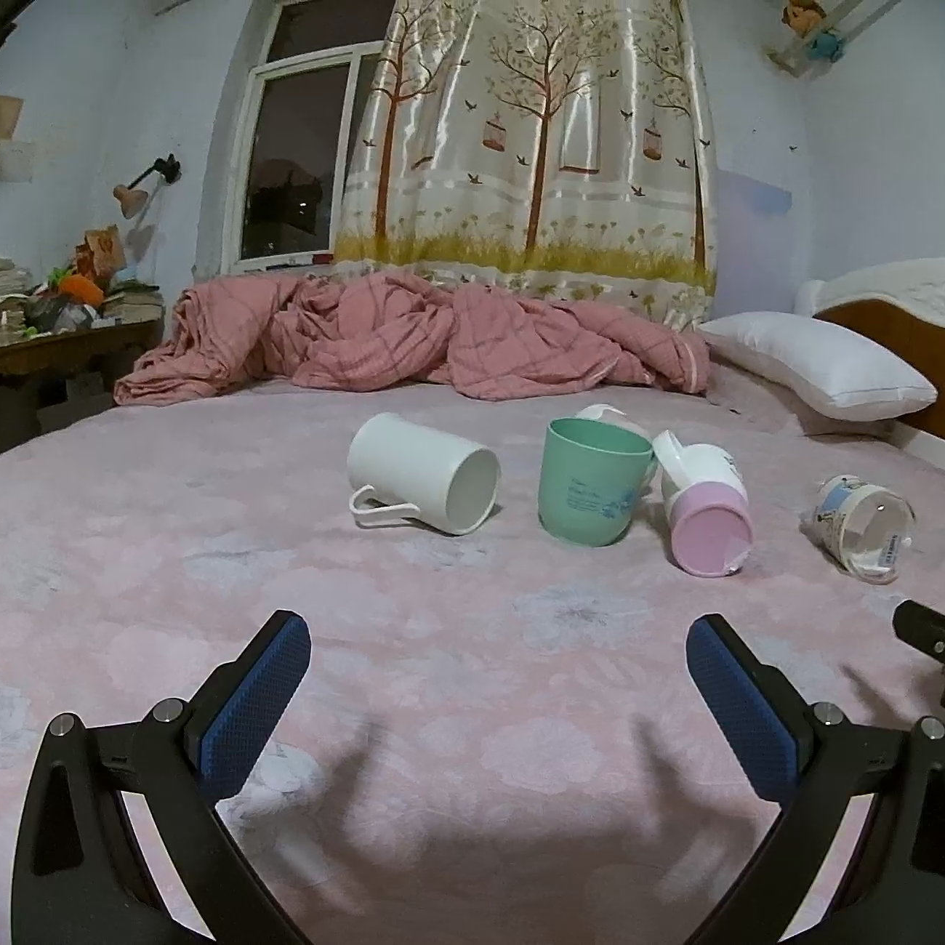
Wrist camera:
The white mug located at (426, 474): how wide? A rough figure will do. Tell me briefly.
My estimate is 8 centimetres.

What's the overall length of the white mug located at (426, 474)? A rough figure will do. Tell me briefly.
Probably 13 centimetres.

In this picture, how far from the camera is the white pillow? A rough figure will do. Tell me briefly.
It's about 66 centimetres away.

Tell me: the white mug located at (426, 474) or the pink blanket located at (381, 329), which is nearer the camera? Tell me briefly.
The white mug is nearer.

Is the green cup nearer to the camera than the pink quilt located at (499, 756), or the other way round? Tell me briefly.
Pretty sure it's the pink quilt.

